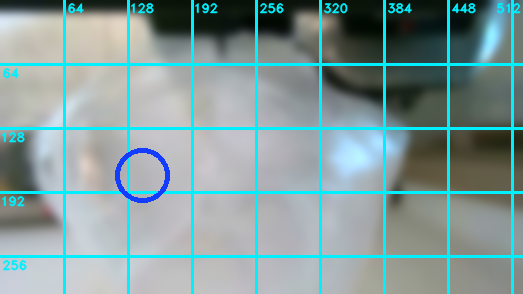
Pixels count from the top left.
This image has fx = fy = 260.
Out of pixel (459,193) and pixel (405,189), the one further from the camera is pixel (405,189).
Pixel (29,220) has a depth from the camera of 69.3 cm.
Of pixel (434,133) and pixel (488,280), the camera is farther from pixel (434,133).
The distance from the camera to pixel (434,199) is 60.1 cm.
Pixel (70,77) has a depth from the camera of 69.2 cm.
